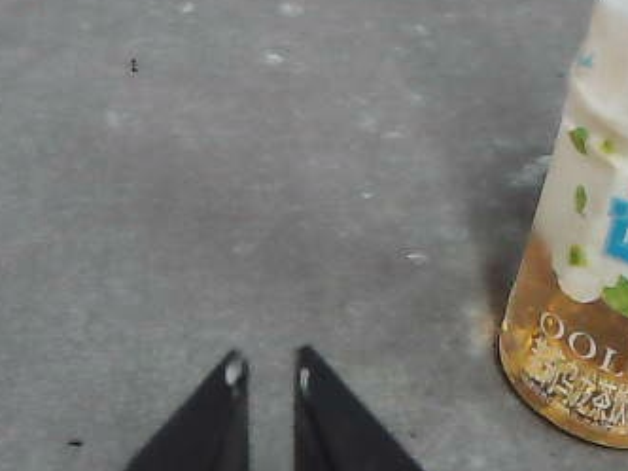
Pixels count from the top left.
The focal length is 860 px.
is the camera less than 60 centimeters away from point (82, 224)
(a) Yes
(b) No
(a)

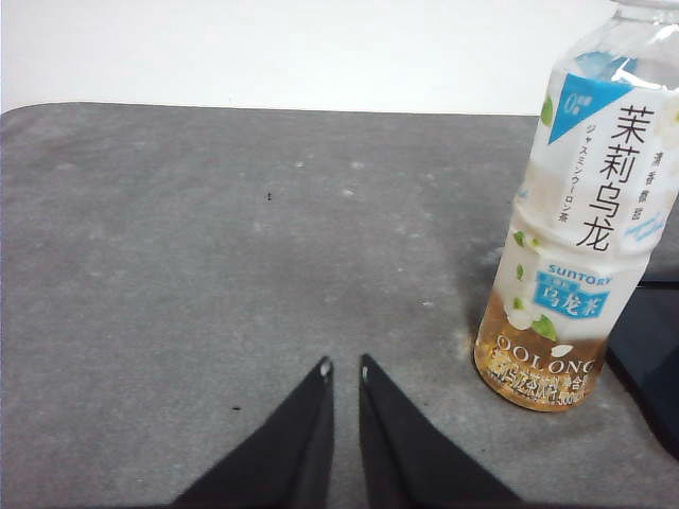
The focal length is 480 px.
is the camera less than 50 centimeters away from point (136, 73)
(a) No
(b) Yes
(a)

